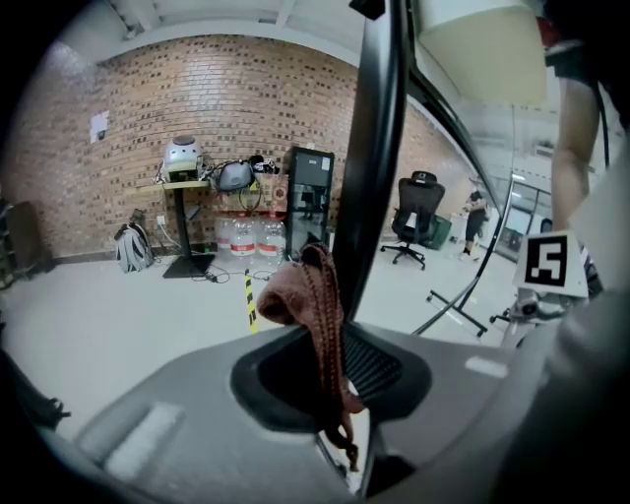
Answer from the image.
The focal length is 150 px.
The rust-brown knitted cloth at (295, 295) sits 91 mm from the camera.
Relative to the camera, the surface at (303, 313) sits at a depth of 87 mm.
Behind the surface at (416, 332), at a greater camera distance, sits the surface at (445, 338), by 368 mm.
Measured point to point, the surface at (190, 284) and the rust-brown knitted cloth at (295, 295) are 1265 mm apart.
